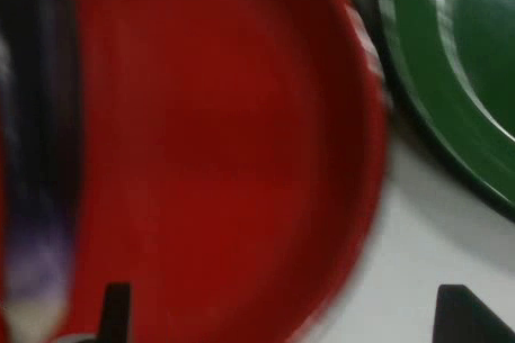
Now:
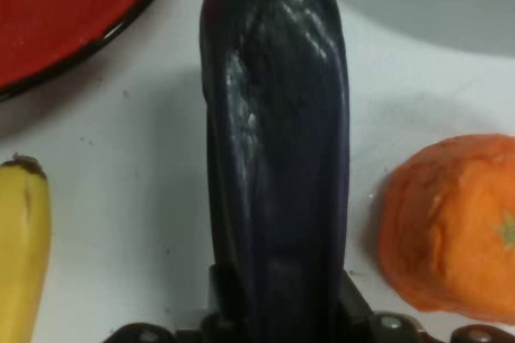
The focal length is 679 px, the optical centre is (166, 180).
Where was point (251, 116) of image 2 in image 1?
out of view
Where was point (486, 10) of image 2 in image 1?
out of view
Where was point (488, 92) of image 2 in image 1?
out of view
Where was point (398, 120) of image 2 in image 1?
out of view
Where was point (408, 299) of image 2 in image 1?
out of view
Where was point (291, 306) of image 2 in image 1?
out of view
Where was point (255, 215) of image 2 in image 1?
out of view
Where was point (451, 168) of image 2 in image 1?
out of view
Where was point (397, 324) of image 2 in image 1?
on the gripper
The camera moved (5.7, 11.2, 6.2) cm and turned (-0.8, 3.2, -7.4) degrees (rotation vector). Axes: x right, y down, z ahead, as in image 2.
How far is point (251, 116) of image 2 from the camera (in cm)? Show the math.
In image 1: out of view, so can't triangulate
Depth by eye ~ 15.3 cm
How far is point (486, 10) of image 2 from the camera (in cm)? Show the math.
In image 1: out of view, so can't triangulate
Depth by eye ~ 24.4 cm
